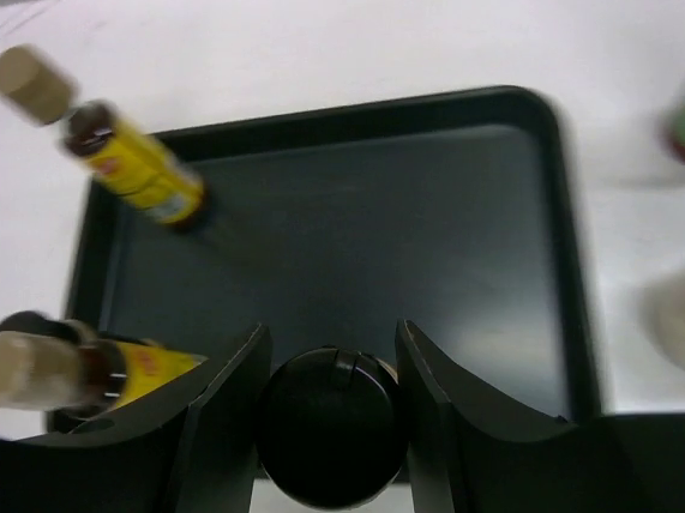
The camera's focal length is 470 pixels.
the depth at pixel (346, 61)? Use inches. No need to be exact. Return JSON. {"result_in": 15}
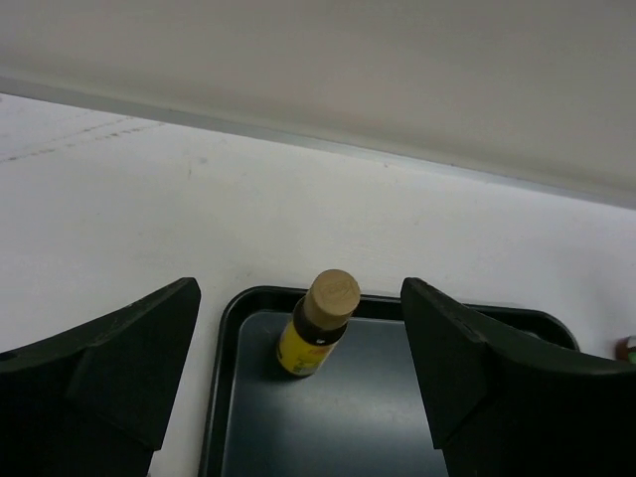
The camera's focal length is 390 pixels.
the depth at pixel (219, 314)? Use inches. No need to be exact. Return JSON. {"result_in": 14}
